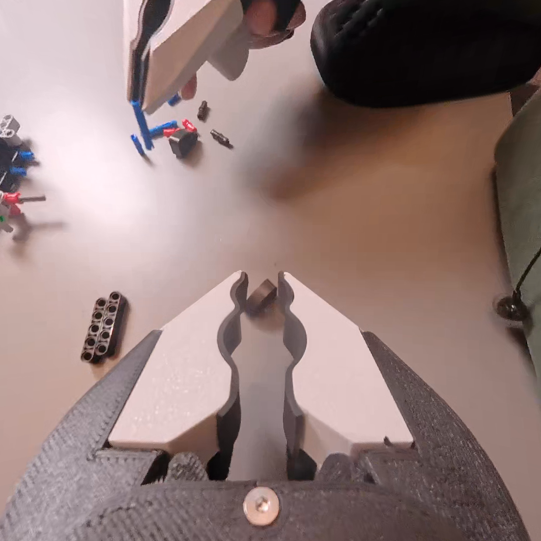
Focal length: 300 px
What is the distance between the camera and the spot at pixel x=316, y=157? Tell me briefly.
Answer: About 23.8 cm.
Next, the distance between the spot at pixel x=316, y=157 and the spot at pixel x=124, y=281. Tell me briefly.
Answer: About 16.6 cm.
Estimate the camera's range to the spot at pixel x=49, y=223. Tell me briefly.
Answer: 21.0 cm from the camera.
Straight-line distance, the spot at pixel x=176, y=149 to the spot at pixel x=305, y=409? Tell me briefly.
Answer: Approximately 21.6 cm.
